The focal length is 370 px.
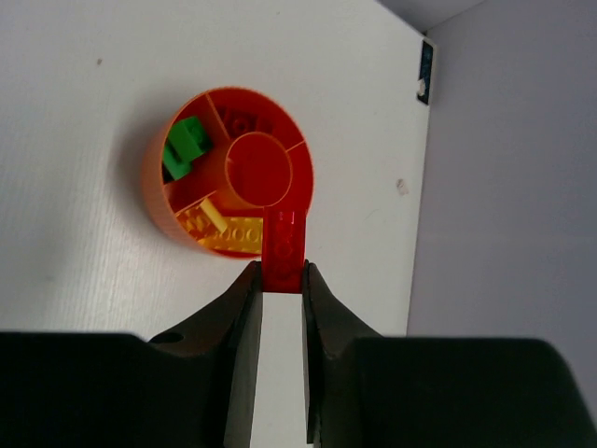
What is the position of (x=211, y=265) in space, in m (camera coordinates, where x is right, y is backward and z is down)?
(-0.095, -0.397, 0.039)

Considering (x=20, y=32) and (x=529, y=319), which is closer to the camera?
(x=20, y=32)

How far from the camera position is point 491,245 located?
1.687ft

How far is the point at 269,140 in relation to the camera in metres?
0.304

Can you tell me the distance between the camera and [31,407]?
29 mm

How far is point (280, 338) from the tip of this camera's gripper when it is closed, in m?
0.323

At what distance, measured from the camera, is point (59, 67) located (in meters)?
0.314

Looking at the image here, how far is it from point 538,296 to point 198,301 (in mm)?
415

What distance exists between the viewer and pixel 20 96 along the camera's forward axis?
0.298 metres

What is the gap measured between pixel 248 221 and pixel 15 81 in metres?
0.222

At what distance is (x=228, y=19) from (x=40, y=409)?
45.7 cm

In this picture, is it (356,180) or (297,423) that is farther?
(356,180)

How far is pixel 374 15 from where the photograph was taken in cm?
55.0

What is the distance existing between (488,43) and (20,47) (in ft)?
2.004

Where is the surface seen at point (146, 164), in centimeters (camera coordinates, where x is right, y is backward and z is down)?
(-13.2, -31.5, -5.6)

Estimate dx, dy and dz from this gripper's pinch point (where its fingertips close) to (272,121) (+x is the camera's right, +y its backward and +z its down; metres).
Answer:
(-0.018, -0.201, -0.120)

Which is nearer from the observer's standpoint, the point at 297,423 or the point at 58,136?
the point at 58,136

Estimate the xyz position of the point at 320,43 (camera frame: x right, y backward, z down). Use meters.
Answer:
(0.029, -0.486, -0.249)

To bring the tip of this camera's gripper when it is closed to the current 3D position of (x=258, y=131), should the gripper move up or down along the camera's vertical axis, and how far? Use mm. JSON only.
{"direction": "up", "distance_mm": 110}

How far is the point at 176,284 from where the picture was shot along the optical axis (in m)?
0.375

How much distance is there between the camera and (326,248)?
0.493 m

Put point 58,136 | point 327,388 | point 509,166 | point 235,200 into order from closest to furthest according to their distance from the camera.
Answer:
point 327,388, point 235,200, point 58,136, point 509,166

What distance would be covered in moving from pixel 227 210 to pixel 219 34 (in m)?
0.219

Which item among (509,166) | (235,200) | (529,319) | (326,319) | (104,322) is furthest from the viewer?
(509,166)

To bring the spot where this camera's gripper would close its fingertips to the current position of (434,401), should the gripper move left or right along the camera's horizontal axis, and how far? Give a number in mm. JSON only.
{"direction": "right", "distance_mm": 18}

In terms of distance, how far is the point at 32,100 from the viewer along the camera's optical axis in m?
0.303

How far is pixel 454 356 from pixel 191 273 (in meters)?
0.375
